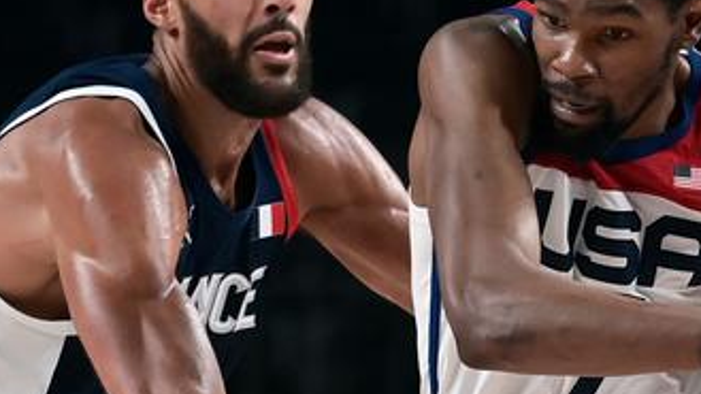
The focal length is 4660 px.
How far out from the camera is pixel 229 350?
852cm

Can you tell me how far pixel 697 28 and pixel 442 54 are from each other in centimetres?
44

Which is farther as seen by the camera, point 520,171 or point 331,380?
point 331,380

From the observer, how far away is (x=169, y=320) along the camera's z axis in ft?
23.1

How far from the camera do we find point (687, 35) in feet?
25.9

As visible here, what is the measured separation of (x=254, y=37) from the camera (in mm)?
8103

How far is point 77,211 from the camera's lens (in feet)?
24.1

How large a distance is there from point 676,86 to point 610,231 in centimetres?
34

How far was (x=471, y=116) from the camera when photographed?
7682mm

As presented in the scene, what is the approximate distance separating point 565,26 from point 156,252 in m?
0.80

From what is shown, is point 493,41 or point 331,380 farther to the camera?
point 331,380

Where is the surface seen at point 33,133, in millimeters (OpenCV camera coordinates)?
(-524, -105, 7706)

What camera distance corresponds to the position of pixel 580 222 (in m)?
8.04

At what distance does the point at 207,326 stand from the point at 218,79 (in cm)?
46

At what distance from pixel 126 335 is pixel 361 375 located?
31.1 ft

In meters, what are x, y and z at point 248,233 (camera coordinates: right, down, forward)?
(-0.18, 0.07, 8.37)

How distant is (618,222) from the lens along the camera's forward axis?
26.3ft

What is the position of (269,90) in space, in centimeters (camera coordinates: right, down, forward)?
(-14, -19, 815)

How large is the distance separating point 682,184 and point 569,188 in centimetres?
20

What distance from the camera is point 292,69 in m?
8.16

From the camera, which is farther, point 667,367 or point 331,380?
point 331,380
